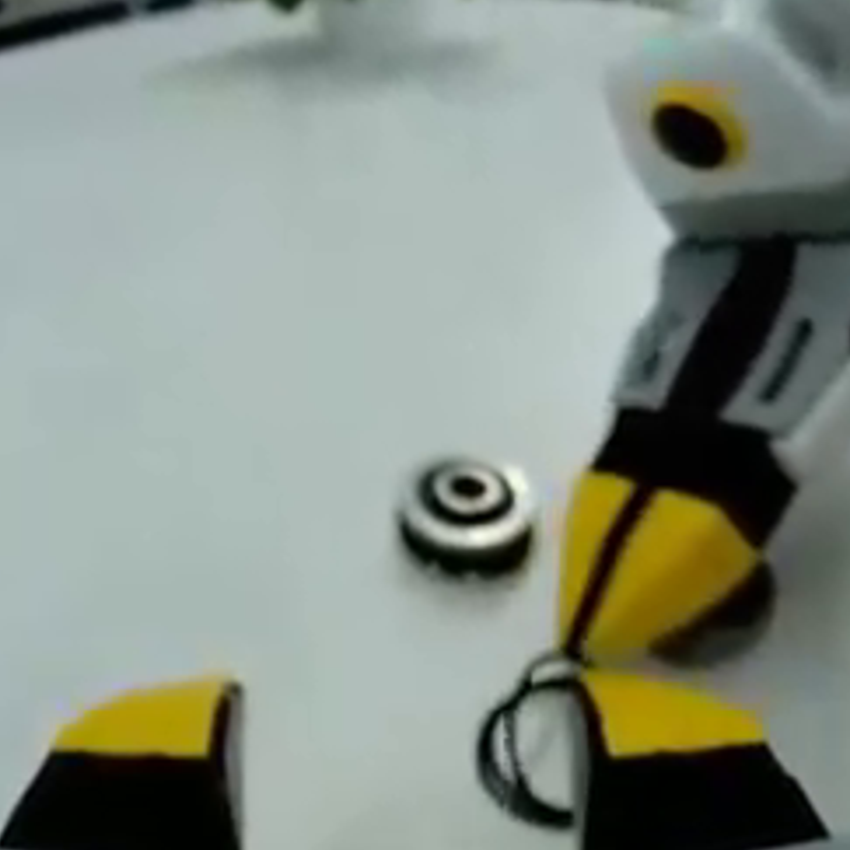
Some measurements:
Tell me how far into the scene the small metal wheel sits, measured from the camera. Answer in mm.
217 millimeters.
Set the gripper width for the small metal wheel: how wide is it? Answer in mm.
41 millimeters.
